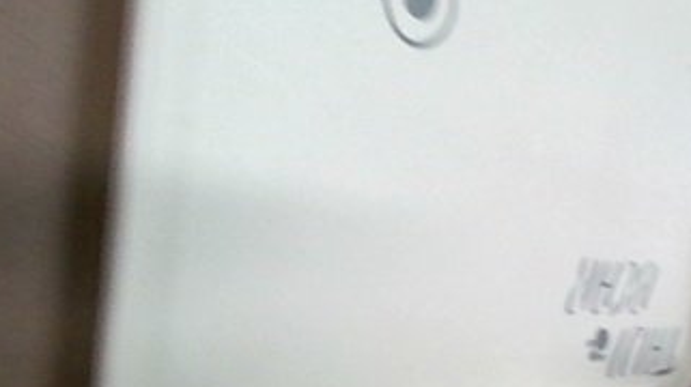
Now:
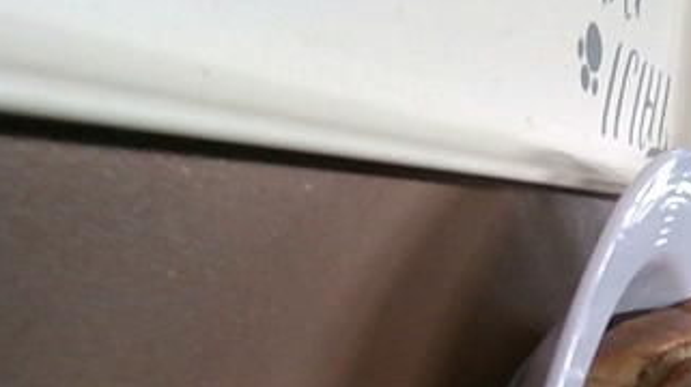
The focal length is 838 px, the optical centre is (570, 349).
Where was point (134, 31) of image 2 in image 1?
out of view
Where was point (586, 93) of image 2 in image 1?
[594, 362]
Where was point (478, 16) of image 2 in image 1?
[515, 358]
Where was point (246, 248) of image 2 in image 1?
out of view
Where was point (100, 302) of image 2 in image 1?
out of view
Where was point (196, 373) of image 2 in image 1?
out of view
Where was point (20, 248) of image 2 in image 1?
out of view
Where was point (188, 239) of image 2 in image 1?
out of view
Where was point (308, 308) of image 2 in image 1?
out of view
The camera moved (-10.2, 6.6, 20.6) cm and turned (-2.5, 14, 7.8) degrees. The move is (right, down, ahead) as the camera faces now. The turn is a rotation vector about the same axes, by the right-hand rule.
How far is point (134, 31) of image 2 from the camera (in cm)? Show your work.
Match in image 1: out of view, so can't triangulate
Depth ~ 9.5 cm
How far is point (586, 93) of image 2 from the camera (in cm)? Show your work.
Match in image 1: (594, 362)
Lens distortion: small
Without the rotation = (594, 362) rotated by (2.5, -14, -7.8) degrees = (386, 336)
Disparity in y = 336 - 93 = 243 px
Pixels from centre = 336 - 349 = -13 px
Depth = (focal length * move down - pixels from centre * move ahead) / disparity = (838 * 6.6 - (-13) * 20.6) / 243 = (5530.8 - (-267.8)) / 243 = 5798.6 / 243 = 23.9 cm
